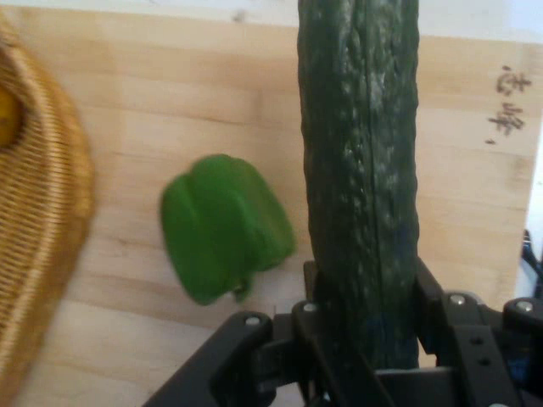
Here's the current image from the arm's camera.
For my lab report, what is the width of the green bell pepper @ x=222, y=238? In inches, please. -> 3.0 inches
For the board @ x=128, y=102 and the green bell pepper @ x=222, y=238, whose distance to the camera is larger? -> the board
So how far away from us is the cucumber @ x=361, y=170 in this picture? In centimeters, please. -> 14.5 centimeters
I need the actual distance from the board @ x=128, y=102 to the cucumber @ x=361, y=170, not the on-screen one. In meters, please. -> 0.256 meters
